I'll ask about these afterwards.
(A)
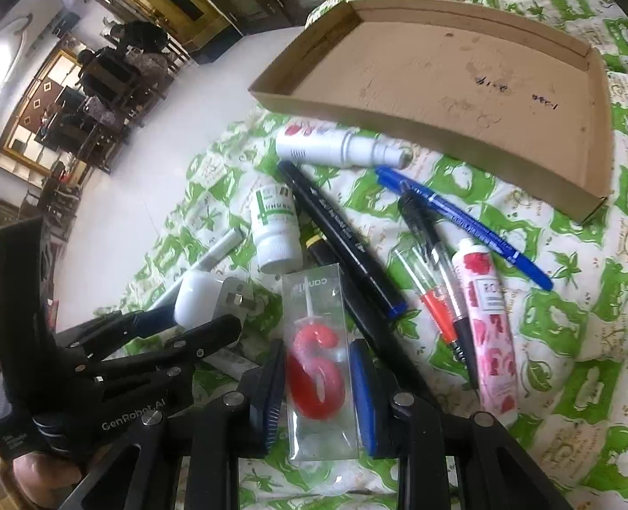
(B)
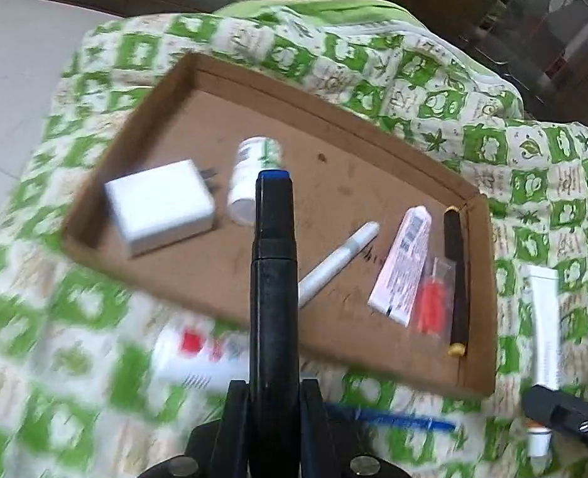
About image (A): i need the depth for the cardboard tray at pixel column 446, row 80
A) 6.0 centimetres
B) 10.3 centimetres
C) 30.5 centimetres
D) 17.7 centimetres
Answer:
D
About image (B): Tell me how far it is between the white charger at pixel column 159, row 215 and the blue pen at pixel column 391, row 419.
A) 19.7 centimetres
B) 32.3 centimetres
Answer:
A
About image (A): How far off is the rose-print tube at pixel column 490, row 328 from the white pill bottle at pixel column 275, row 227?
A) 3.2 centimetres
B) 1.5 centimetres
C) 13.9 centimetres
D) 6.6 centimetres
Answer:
C
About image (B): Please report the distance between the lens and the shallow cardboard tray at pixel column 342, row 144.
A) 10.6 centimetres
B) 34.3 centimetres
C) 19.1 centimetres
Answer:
B
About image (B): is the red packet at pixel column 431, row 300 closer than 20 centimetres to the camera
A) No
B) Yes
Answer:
A
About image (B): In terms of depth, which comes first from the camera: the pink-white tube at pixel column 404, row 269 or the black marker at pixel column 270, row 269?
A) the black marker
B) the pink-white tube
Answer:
A
